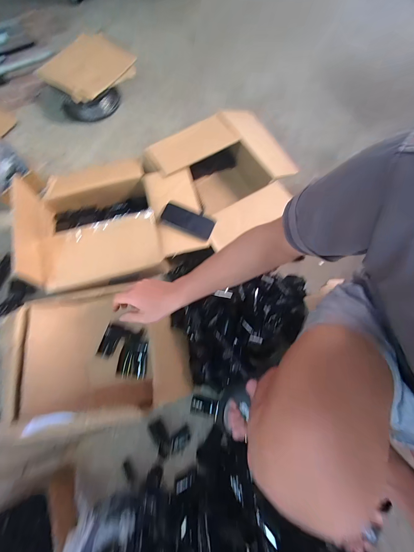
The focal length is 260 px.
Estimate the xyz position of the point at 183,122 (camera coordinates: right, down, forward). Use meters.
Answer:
(-0.090, -0.589, 0.882)

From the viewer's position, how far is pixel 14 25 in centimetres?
95.9

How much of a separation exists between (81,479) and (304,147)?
1.21 metres

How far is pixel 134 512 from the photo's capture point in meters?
0.65

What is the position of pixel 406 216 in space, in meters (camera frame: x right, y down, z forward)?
(0.165, -0.055, 0.228)

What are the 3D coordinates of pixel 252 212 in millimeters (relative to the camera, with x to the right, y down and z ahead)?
(118, -182, 687)

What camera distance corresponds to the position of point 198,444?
0.70m

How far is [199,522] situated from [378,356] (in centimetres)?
50.1

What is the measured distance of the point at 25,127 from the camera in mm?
906

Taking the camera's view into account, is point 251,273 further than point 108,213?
No

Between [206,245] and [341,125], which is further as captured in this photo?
[341,125]

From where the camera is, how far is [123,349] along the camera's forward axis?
0.66 m

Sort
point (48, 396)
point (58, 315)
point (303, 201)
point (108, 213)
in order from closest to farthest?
point (303, 201) → point (48, 396) → point (58, 315) → point (108, 213)

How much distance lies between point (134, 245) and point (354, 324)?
533mm

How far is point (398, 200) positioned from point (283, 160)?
64.7 cm

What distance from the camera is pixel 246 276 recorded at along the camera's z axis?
0.49 metres

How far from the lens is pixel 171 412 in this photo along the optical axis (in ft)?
2.38

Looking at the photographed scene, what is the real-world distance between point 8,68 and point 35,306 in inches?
45.93

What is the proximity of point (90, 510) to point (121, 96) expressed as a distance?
125.7 centimetres

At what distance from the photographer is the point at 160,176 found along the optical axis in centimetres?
71.3

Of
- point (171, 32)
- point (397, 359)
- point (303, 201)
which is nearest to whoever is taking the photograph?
point (303, 201)

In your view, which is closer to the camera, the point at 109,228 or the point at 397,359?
the point at 397,359

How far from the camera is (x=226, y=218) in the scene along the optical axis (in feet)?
2.27
